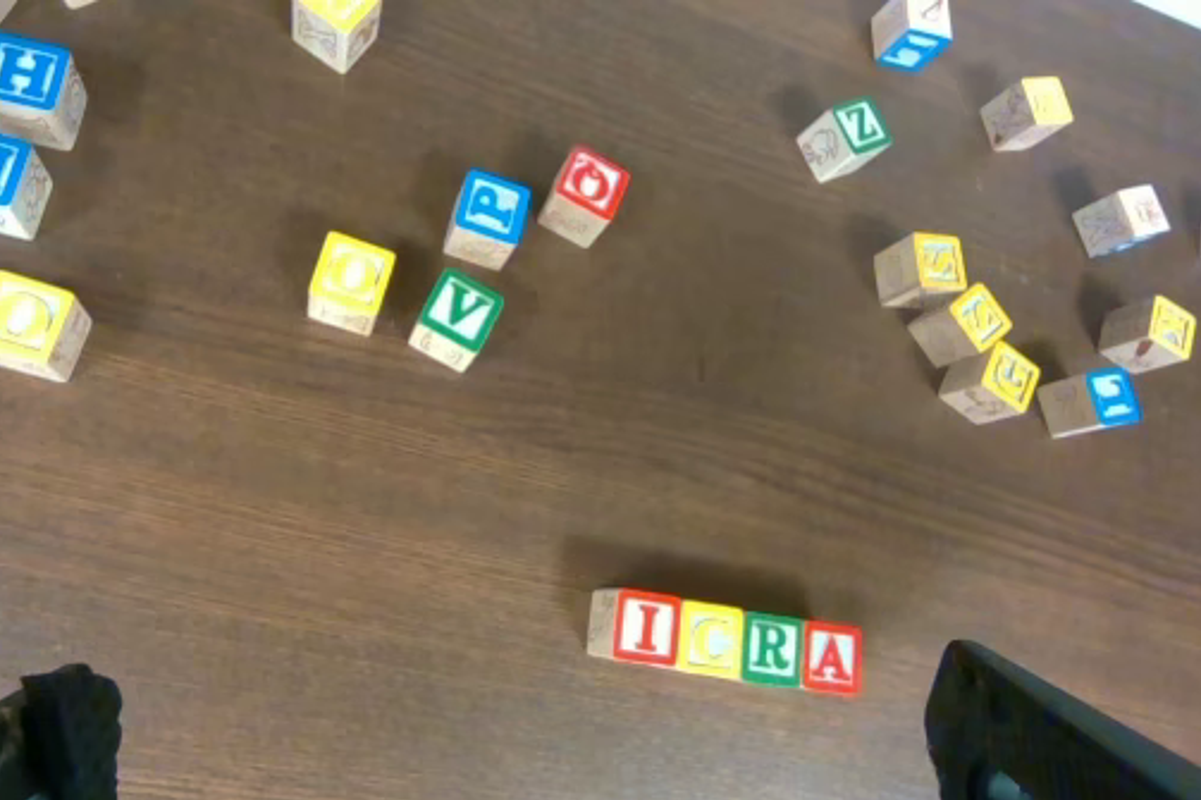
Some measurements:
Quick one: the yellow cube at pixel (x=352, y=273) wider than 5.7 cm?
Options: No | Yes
No
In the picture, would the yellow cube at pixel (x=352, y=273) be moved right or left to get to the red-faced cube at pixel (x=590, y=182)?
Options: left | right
right
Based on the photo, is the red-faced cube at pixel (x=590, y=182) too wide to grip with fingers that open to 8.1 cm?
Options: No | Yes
No
